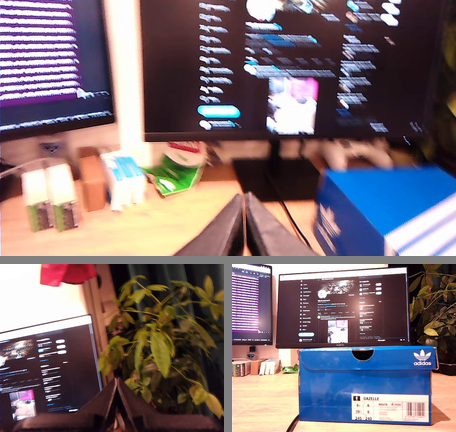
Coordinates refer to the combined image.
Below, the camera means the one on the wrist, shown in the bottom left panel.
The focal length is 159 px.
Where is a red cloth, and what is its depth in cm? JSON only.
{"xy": [66, 272], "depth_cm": 53.9}
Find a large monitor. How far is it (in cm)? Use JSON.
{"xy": [49, 369], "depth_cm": 53.6}
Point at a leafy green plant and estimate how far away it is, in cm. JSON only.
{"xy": [157, 348], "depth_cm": 40.5}
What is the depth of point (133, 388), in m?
0.491
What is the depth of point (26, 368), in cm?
54.5
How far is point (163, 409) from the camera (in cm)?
55.7
